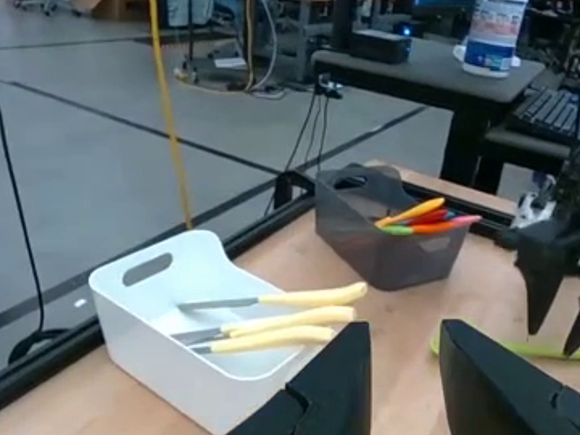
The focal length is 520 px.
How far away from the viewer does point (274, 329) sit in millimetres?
431

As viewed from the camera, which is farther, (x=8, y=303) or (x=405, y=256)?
(x=8, y=303)

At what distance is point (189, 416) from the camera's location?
1.409 ft

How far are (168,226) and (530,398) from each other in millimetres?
2565

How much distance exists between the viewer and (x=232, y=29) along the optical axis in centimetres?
558.2

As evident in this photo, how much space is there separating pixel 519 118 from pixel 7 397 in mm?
1006

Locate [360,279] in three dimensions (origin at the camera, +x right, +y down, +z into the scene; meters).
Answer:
(0.088, 0.077, 0.638)

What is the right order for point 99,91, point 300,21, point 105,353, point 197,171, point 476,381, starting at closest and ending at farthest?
point 476,381 → point 105,353 → point 197,171 → point 99,91 → point 300,21

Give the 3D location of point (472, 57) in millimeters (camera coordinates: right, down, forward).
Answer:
(421, -369, 1177)

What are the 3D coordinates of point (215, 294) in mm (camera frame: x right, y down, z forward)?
(-75, 79, 546)

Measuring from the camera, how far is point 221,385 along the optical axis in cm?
37.7

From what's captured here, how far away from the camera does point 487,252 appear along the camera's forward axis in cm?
72.8

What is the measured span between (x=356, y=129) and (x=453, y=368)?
12.913 feet

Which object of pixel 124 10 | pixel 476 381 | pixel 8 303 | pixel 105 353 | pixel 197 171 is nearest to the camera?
pixel 476 381

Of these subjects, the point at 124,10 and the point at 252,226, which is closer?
the point at 252,226

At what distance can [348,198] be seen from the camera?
2.547ft

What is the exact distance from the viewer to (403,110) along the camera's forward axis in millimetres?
4566

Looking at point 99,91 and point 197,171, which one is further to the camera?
point 99,91

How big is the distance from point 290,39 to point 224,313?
513.1 centimetres

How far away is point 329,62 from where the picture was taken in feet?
4.010

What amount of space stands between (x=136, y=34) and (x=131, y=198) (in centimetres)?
385.2

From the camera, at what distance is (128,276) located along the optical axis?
50.2 cm

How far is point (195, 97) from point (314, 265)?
162.85 inches
